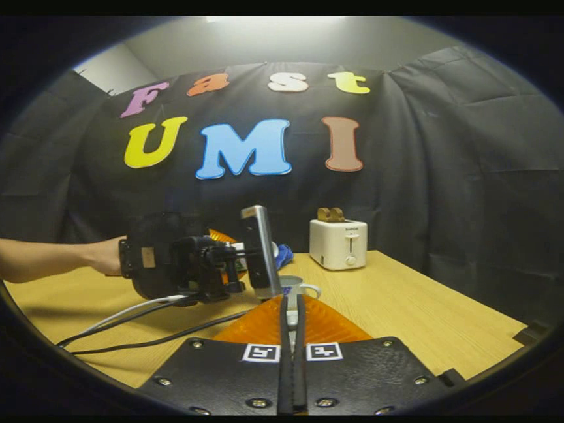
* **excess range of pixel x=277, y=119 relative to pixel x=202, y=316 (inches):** 18
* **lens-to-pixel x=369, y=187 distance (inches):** 30
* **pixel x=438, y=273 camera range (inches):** 20
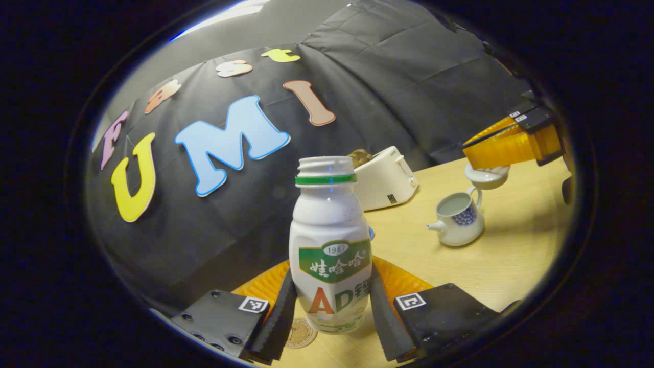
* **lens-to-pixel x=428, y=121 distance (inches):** 21
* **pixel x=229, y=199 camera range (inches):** 17
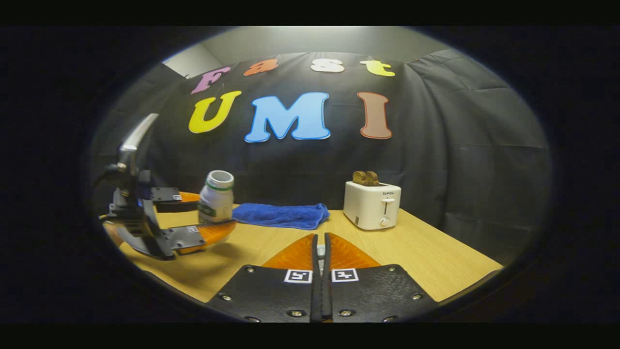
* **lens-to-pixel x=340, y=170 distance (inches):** 24
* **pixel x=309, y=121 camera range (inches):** 22
